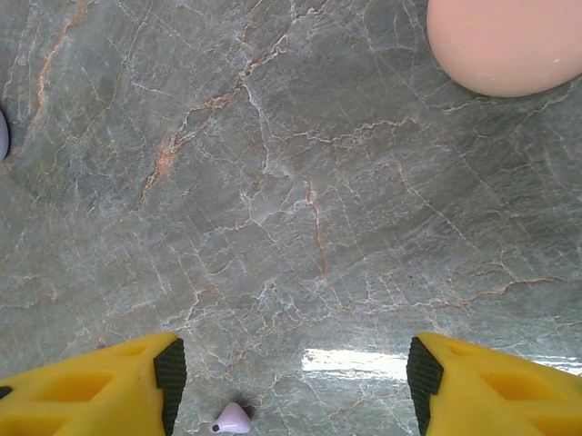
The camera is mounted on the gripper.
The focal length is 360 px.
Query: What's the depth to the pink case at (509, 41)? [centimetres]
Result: 9.3 centimetres
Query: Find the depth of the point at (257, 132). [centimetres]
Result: 15.5 centimetres
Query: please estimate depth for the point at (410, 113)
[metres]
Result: 0.125 metres
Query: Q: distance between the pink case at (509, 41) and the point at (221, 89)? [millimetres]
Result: 113 millimetres
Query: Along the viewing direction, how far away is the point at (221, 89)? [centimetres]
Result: 16.1 centimetres
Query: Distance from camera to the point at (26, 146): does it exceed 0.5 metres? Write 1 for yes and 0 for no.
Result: 0
